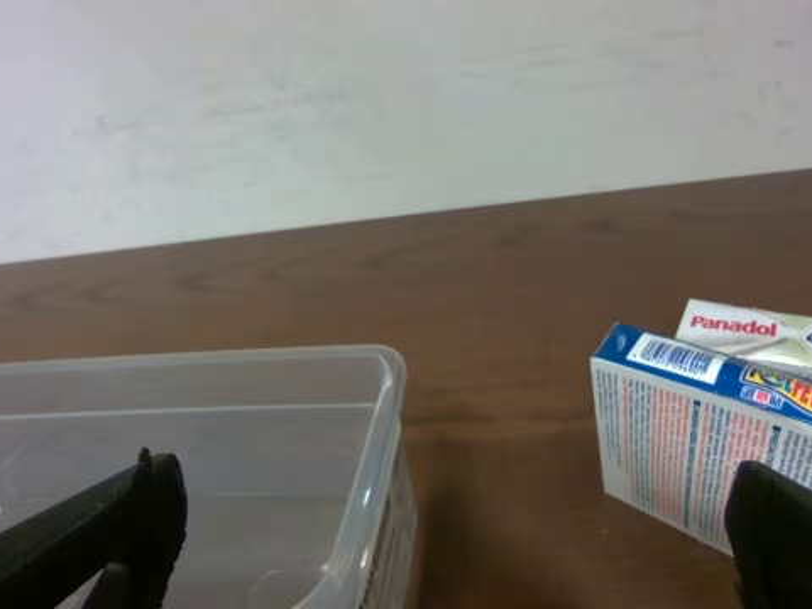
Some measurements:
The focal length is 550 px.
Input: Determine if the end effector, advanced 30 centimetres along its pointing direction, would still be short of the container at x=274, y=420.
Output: no
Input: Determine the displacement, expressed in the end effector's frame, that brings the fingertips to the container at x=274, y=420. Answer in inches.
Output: left 3.7, down 3.9, forward 6.2
